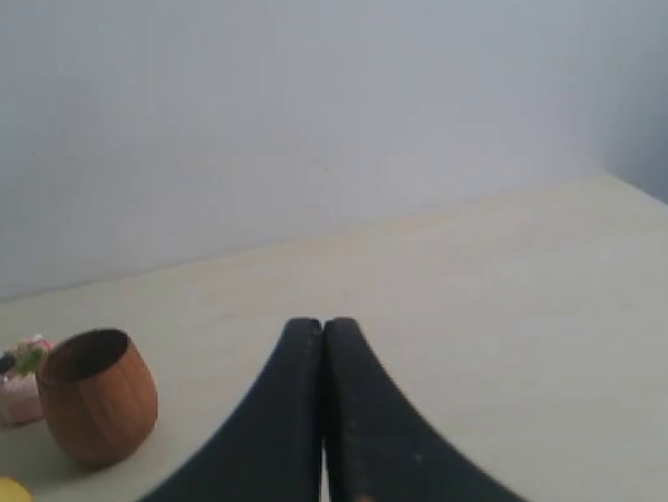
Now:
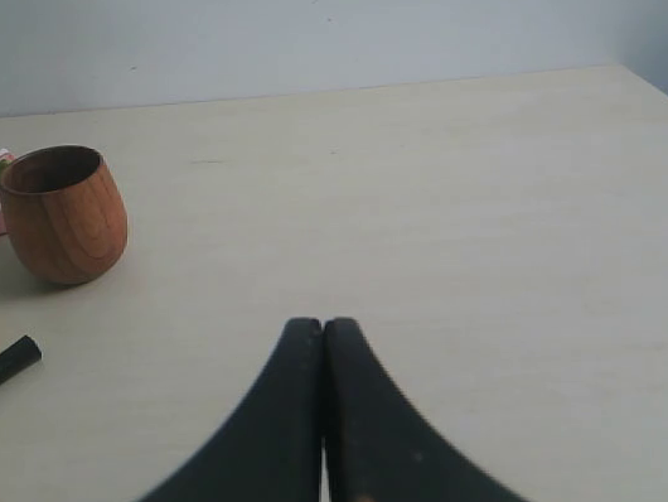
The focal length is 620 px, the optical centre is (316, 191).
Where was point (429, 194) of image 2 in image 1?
[441, 329]
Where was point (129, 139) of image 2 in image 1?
[153, 303]
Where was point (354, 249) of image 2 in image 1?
hidden
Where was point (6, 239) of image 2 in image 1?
[44, 424]
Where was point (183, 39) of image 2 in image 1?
[196, 203]
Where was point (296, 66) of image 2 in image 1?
[303, 213]
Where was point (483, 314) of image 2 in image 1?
[507, 453]
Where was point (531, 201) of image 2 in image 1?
[540, 325]
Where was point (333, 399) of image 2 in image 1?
on the gripper
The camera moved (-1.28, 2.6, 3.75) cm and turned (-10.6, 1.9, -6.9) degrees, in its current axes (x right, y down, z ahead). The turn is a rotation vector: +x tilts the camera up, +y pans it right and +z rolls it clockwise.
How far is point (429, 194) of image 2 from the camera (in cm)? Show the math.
In image 1: (441, 329)
Lens distortion: small
Corrected for the turn = (441, 329) rotated by (10.6, -1.9, 6.9) degrees = (407, 224)
Disparity in y = 224 - 194 = 30 px
Pixels from centre = 224 - 191 = 33 px
Depth = (focal length * move down - pixels from centre * move ahead) / disparity = (620 * 2.6 - 33 * 3.75) / 30 = (1612 - 123.75) / 30 = 1488.25 / 30 = 49.6 cm
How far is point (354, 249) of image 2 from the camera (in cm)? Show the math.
In image 1: hidden, so can't triangulate
Depth by eye ≈ 44.6 cm
